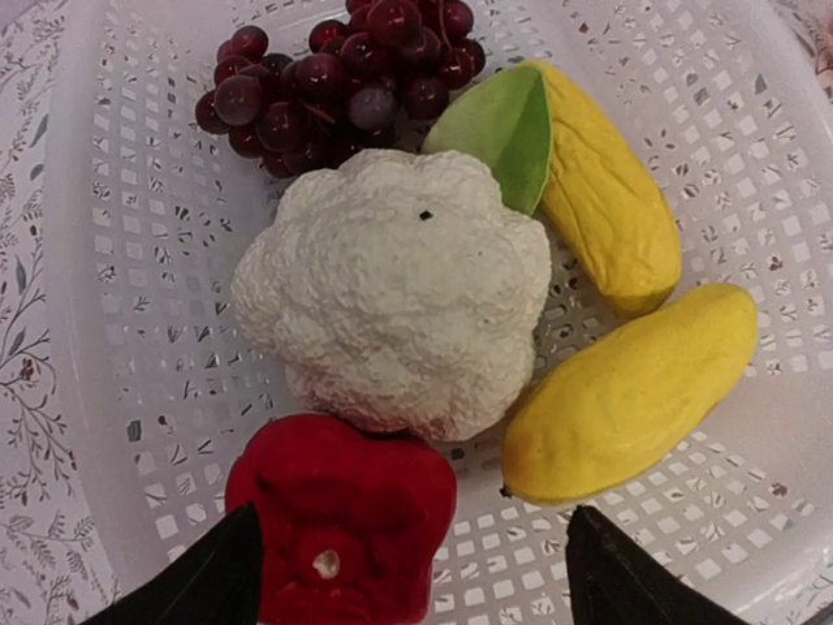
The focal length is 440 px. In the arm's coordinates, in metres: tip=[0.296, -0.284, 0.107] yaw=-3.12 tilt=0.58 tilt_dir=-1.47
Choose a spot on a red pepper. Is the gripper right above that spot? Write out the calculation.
Red pepper: at (354, 507)
Where the gripper would land: (417, 513)
Error right in the picture ≈ -0.016 m
Error up in the picture ≈ 0.001 m
Picture right, in the arm's axes = (cos(yaw), sin(yaw)) = (cos(-3.12), sin(-3.12)) = (-1.000, -0.022)
Picture up, in the arm's axes = (-sin(yaw), cos(yaw)) = (0.022, -1.000)
Move = error right · picture right + error up · picture up = -0.016 · (-1.000, -0.022) + 0.001 · (0.022, -1.000) = (0.016, -0.001) m
New position = tip + move = (0.296, -0.284) + (0.016, -0.001) = (0.312, -0.285) m
Distance to move = √(0.016² + (-0.001)²) = 0.016 m
Lined up (within 0.02 m)? 0.016 < 0.02, so yes
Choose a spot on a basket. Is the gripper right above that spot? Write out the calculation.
Basket: at (704, 81)
Where the gripper would land: (417, 513)
Error right in the picture ≈ 0.174 m
Error up in the picture ≈ 0.203 m
Picture right, in the arm's axes = (cos(yaw), sin(yaw)) = (cos(-3.12), sin(-3.12)) = (-1.000, -0.022)
Picture up, in the arm's axes = (-sin(yaw), cos(yaw)) = (0.022, -1.000)
Move = error right · picture right + error up · picture up = 0.174 · (-1.000, -0.022) + 0.203 · (0.022, -1.000) = (-0.170, -0.207) m
New position = tip + move = (0.296, -0.284) + (-0.170, -0.207) = (0.126, -0.491) m
Distance to move = √((-0.170)² + (-0.207)²) = 0.268 m
Lined up (within 0.02 m)? 0.268 ≥ 0.02, so no
